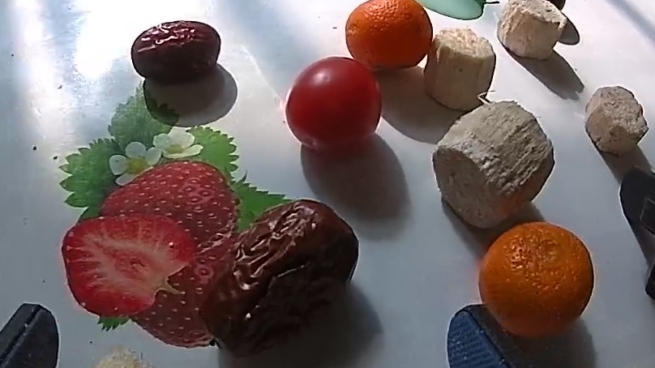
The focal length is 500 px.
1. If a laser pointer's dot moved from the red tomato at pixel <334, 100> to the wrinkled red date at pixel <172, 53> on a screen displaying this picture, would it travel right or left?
Left
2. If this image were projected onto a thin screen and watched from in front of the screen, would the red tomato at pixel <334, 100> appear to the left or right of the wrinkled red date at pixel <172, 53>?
Right
